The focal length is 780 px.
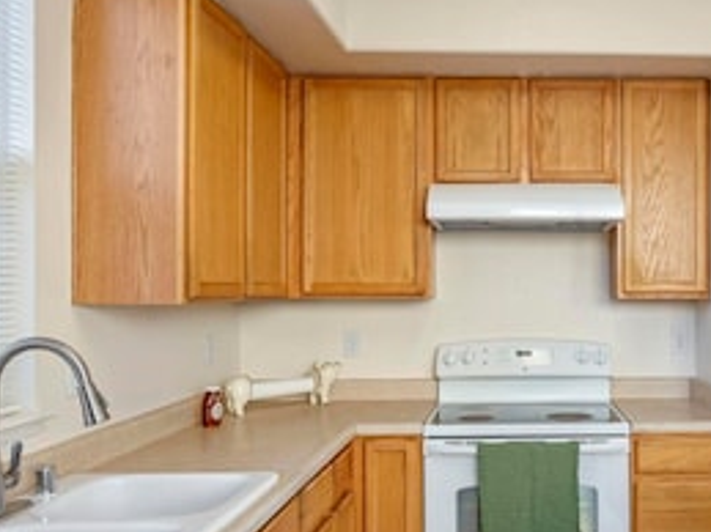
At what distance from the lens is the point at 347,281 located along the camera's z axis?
329cm

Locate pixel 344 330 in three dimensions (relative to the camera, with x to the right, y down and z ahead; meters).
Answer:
(-0.02, 0.29, 3.58)

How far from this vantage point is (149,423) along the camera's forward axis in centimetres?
266

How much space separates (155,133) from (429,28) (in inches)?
43.5

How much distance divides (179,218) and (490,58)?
4.38 feet

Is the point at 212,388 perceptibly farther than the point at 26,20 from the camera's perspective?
Yes

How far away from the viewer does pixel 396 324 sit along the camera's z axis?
3.53 meters

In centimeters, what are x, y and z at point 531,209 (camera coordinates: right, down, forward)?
(69, -22, 294)

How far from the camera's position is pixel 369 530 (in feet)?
9.44

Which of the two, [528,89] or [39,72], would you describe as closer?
[39,72]

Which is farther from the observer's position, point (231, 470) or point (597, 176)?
point (597, 176)

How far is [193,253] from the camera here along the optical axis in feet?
7.71

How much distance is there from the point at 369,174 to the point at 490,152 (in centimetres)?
50

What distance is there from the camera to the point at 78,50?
235 centimetres

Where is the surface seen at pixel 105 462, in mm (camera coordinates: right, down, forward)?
(-658, 548, 2365)

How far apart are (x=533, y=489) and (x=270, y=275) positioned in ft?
4.08

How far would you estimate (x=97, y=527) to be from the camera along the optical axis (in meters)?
1.76

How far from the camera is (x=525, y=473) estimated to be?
2.66 meters

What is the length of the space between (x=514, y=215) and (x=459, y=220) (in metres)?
0.22

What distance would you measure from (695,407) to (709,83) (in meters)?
1.33

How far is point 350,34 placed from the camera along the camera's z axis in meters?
2.94
